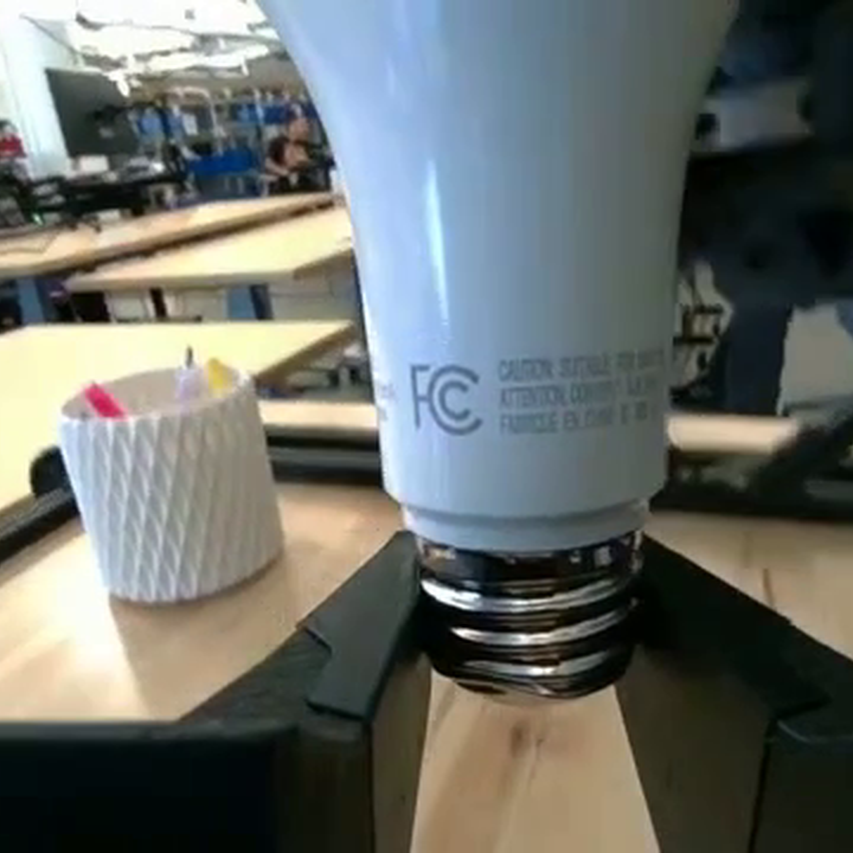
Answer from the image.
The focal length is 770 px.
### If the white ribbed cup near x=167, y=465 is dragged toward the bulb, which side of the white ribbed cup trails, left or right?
left

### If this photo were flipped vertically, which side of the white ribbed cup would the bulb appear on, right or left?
right

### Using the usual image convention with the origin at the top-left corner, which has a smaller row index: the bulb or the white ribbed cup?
the bulb

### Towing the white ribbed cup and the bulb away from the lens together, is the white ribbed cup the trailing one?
no

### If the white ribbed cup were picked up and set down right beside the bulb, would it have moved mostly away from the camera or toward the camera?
toward the camera

